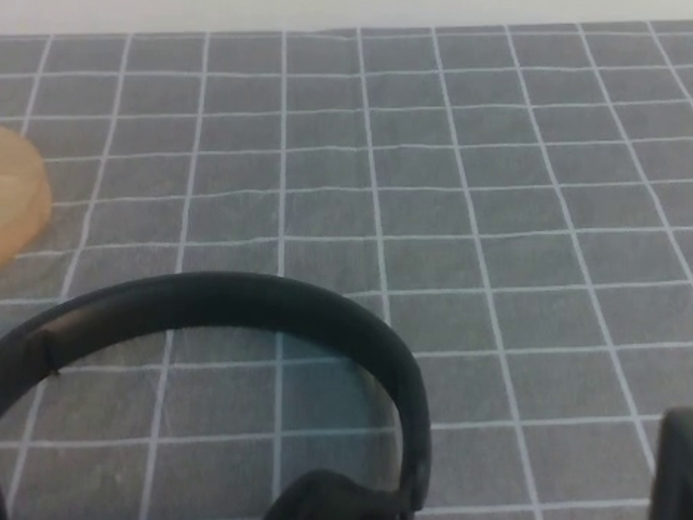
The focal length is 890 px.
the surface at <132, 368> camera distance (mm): 410
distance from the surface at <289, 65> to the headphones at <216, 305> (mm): 245
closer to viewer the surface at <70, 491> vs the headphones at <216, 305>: surface at <70, 491>
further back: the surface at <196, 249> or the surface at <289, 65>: surface at <289, 65>
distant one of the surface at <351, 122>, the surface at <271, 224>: surface at <351, 122>
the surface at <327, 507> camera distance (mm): 279
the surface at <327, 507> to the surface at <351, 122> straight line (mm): 337
